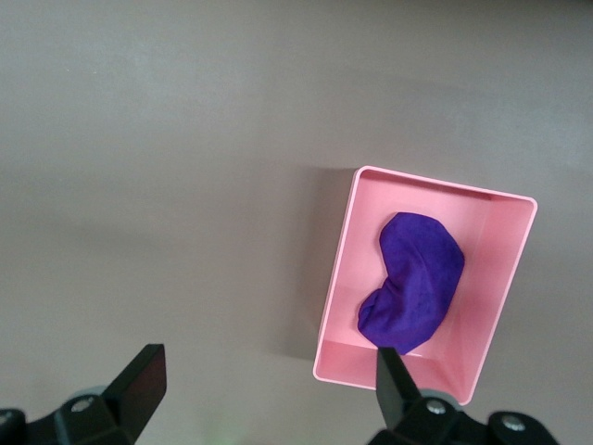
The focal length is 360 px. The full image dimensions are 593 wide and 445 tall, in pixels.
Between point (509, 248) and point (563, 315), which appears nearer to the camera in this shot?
point (509, 248)

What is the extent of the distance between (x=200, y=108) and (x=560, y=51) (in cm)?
52.9

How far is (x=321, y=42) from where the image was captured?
0.518 m

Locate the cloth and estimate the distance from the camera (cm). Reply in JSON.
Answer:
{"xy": [416, 278], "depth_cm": 56.6}

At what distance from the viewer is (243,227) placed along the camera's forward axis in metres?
0.583

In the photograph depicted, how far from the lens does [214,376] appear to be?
0.650 metres

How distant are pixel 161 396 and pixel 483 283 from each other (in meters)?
0.524

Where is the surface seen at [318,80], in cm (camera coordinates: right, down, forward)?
(2.9, -21.3, 52.9)

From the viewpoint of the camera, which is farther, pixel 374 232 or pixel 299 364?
pixel 299 364

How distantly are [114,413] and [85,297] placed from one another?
0.605 meters

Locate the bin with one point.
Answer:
(335, 287)

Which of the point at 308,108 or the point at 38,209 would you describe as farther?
the point at 38,209

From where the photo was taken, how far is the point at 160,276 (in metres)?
0.609

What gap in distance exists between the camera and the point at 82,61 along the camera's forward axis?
21.08 inches

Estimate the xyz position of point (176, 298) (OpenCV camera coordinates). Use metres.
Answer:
(-0.211, 0.129, 0.617)

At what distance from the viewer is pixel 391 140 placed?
1.788 ft

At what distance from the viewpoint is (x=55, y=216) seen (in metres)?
0.592

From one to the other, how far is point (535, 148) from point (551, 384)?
41.7 cm

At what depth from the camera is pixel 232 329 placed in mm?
627
